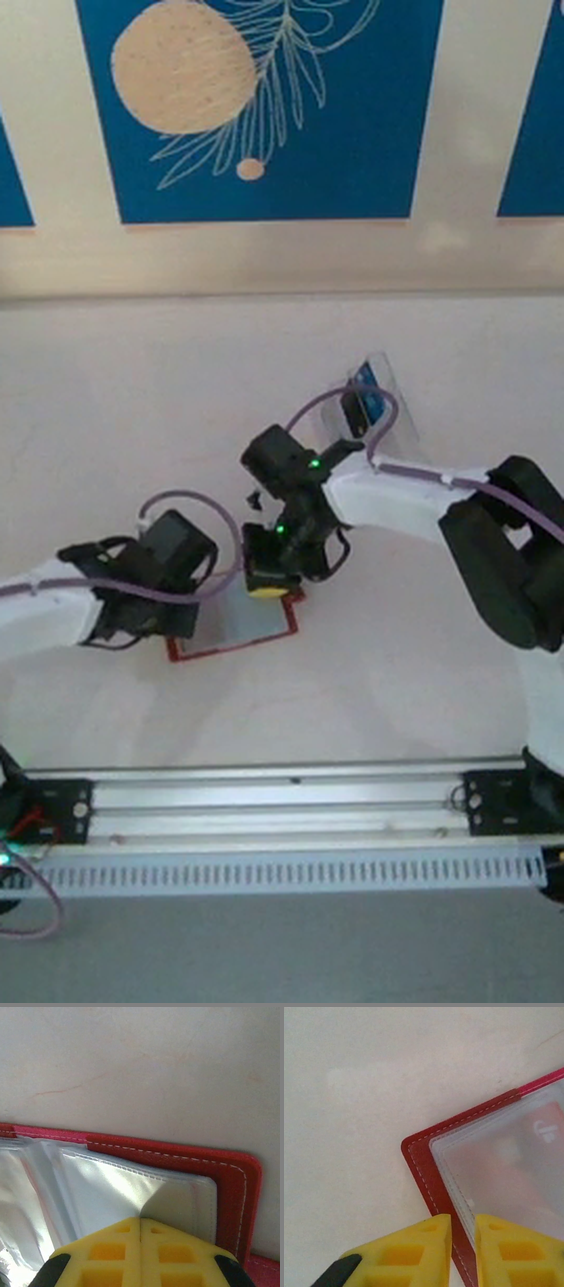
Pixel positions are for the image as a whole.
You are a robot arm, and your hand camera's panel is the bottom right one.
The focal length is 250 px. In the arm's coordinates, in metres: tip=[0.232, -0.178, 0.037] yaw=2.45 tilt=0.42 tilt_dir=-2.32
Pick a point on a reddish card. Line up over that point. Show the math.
Reddish card: pixel (539, 1151)
Spot straight below the gripper: (461, 1206)
Error right in the image ≈ 0.036 m
Error up in the image ≈ 0.025 m
Image right, in the arm's axes = (cos(yaw), sin(yaw)) = (cos(2.45), sin(2.45)) = (-0.770, 0.638)
Image up, in the arm's axes = (-sin(yaw), cos(yaw)) = (-0.638, -0.770)
Move = error right × image right + error up × image up = 0.036 × (-0.770, 0.638) + 0.025 × (-0.638, -0.770) = (-0.044, 0.004) m
New position = tip + move = (0.232, -0.178) + (-0.044, 0.004) = (0.188, -0.174) m
Distance to move = √((-0.044)² + 0.004²) = 0.044 m
Lined up to begin with (within 0.02 m)? 0.044 ≥ 0.02, so no
